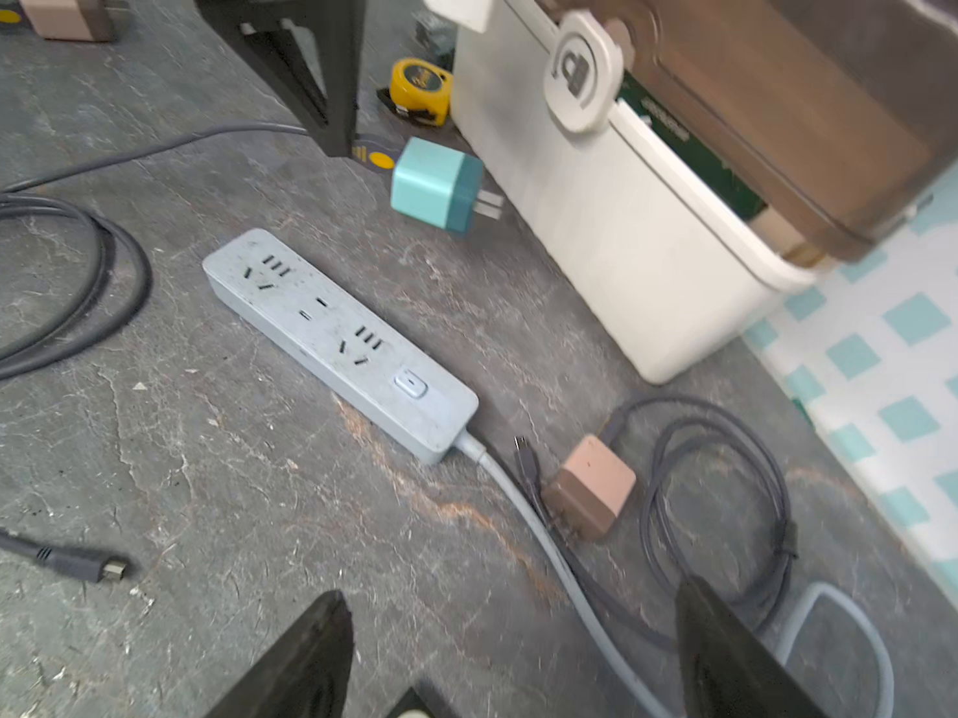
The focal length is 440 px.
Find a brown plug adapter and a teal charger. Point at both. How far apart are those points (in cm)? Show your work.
Brown plug adapter: pixel (588, 490), depth ≈ 25.4 cm
Teal charger: pixel (437, 176), depth ≈ 23.4 cm
Difference across the image ≈ 18.3 cm
Depth difference = 25.4 − 23.4 = 2.0 cm
Straight-line distance = √(difference across the image² + depth difference²) = √(18.3² + 2.0²) = 18.4 cm
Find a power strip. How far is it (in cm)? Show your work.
Pixel: (381, 374)
Edge pixels: (221, 247), (460, 436)
Span in the image = √((460 − 221)² + (436 − 247)²) = 305 px
Real span ≈ 17.6 cm
Distance from the camera = focal length × real span ÷ span in the image = 440 × 17.6 ÷ 305 = 25.4 cm
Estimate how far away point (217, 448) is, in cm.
23.3
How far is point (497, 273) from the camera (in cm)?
34.8
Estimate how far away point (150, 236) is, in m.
0.278
